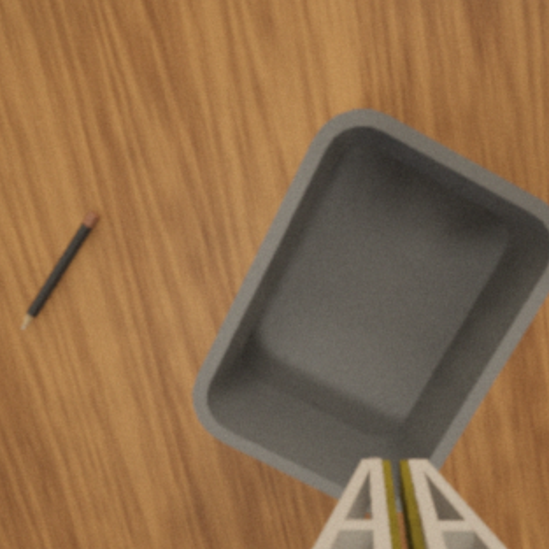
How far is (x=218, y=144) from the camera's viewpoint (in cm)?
30.6

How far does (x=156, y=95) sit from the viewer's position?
30.9 centimetres

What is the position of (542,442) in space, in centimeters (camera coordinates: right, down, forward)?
(17.2, 10.8, 29.3)

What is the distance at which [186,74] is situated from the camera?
30.4 centimetres

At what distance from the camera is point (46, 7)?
0.31 meters

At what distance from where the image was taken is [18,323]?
1.132 ft

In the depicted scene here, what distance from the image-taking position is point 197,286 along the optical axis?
1.051 ft

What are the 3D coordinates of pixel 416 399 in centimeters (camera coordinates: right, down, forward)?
(9.0, 7.9, 30.1)

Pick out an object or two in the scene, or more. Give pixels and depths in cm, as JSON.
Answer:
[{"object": "pencil", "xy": [60, 267], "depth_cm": 32.7}, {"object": "bin", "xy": [377, 306], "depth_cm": 29.8}]

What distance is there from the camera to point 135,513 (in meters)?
0.35

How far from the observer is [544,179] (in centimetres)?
27.4
